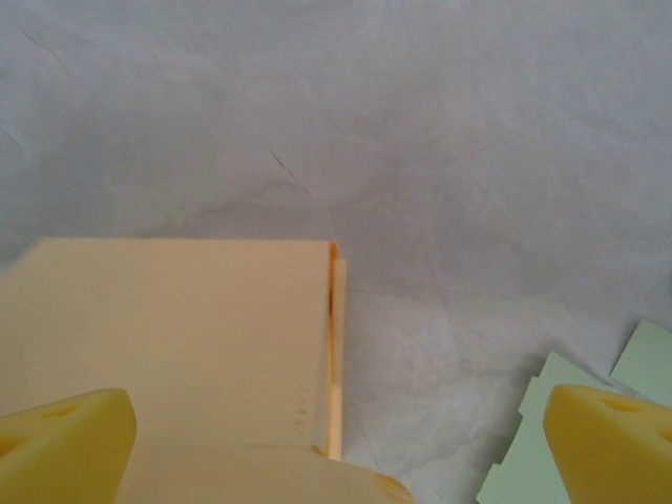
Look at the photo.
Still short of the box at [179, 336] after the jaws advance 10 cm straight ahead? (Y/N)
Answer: N.
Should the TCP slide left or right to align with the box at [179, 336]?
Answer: left
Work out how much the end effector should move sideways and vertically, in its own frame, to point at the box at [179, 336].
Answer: Left: 5.8 cm, down: 2.3 cm.
